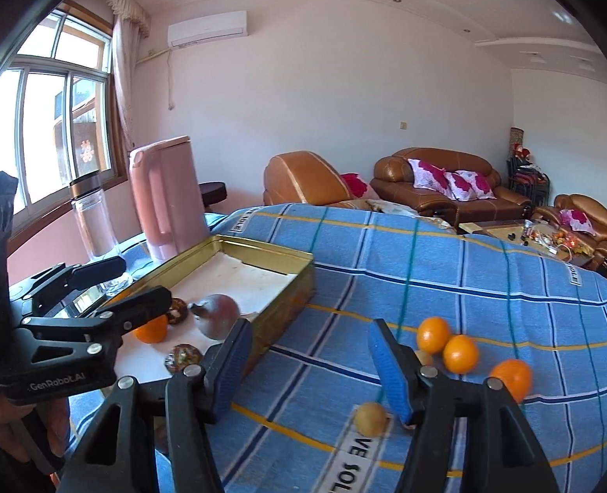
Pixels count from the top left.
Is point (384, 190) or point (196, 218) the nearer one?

Point (196, 218)

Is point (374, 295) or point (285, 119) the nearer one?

Point (374, 295)

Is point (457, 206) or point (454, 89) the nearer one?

Point (457, 206)

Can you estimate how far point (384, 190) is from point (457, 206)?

~76 cm

